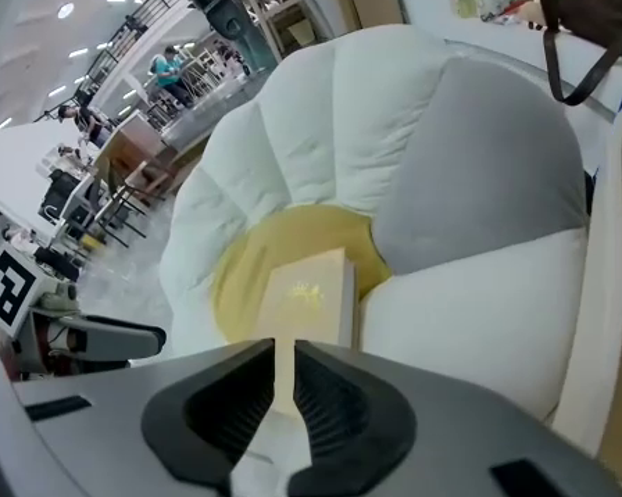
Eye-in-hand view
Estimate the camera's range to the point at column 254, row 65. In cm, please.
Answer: approximately 172.0 centimeters
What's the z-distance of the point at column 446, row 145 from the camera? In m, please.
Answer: approximately 0.235 meters
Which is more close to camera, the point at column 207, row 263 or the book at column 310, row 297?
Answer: the book at column 310, row 297
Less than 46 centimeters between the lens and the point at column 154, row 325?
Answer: no
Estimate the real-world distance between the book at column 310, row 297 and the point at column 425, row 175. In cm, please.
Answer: approximately 23.4 centimeters
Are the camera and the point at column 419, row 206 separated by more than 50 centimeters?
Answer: no
